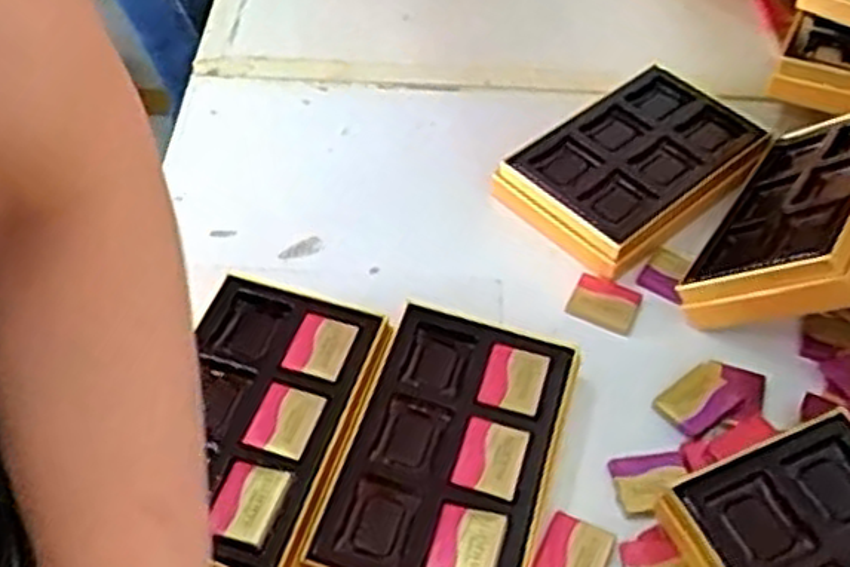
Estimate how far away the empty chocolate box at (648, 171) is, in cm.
65.0
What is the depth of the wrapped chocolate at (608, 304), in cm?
59.0
